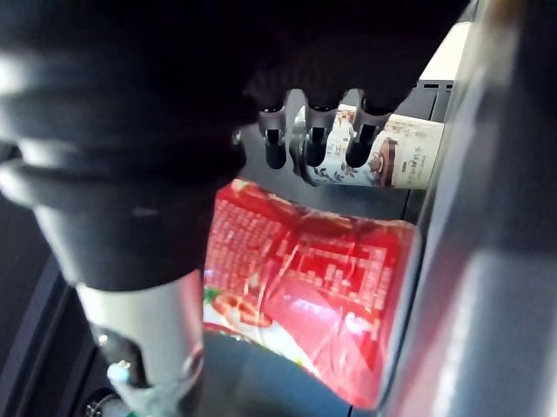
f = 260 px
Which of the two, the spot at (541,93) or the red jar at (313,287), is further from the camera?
the red jar at (313,287)
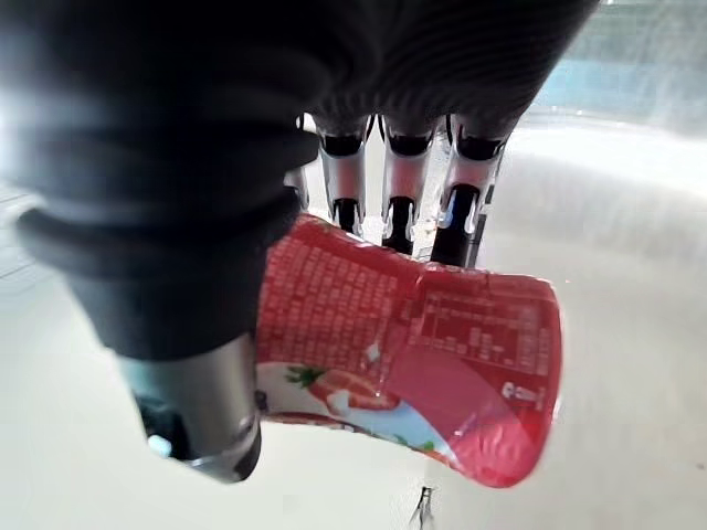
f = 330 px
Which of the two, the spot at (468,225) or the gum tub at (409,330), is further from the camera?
the spot at (468,225)
